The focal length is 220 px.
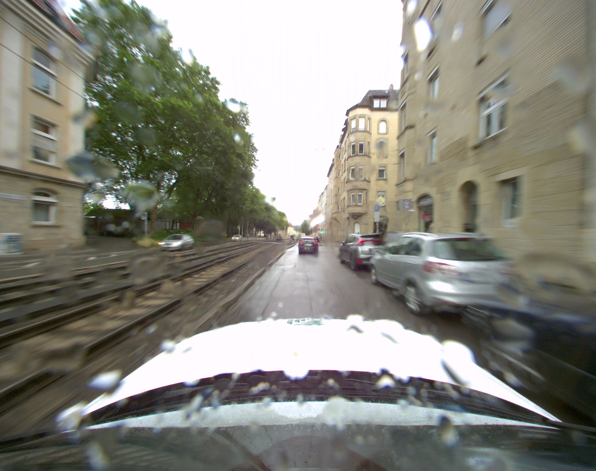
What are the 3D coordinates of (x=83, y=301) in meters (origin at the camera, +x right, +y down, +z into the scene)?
(-4.81, 1.47, 4.89)

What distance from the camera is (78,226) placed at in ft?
52.9

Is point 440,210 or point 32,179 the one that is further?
point 32,179

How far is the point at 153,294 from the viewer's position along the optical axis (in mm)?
5749

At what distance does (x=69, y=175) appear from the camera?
15.4 m

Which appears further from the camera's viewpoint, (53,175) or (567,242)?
(53,175)

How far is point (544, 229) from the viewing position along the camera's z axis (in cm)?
626

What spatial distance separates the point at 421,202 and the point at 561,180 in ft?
24.4

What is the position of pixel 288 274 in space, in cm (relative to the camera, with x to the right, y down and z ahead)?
(-51, 153, 854)

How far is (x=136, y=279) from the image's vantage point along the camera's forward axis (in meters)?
6.78

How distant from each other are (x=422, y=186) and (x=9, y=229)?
76.1ft

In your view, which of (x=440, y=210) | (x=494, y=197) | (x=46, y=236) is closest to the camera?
(x=494, y=197)

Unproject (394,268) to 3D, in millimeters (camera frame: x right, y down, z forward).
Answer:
(2165, 788, 5208)

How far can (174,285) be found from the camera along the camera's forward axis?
22.5ft

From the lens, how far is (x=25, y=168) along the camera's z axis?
12982mm

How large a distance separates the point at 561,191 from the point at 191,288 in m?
10.4

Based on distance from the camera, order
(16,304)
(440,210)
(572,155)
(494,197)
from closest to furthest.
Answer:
(16,304) < (572,155) < (494,197) < (440,210)

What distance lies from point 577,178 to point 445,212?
5195 mm

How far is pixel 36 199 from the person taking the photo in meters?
13.6

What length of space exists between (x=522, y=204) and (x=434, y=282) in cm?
564

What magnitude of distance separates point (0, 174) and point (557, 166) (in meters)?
23.6

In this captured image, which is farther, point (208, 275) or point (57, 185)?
point (57, 185)

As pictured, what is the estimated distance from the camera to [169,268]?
374 inches
